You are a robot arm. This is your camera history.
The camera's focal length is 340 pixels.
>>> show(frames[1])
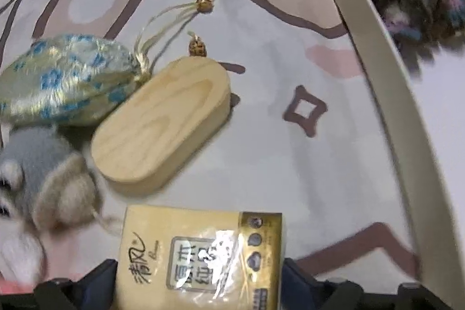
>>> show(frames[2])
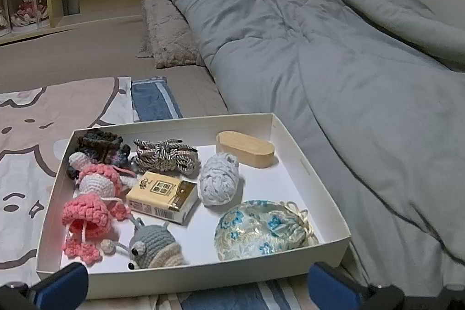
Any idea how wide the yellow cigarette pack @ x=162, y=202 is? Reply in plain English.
It measures about 0.078 m.
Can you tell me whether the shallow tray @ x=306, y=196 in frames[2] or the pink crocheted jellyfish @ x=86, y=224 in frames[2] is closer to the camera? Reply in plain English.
The pink crocheted jellyfish is closest.
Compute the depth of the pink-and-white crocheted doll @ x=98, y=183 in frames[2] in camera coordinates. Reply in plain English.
Approximately 0.397 m.
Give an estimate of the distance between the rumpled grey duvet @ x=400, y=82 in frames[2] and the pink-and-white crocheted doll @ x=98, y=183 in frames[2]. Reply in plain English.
Around 0.429 m.
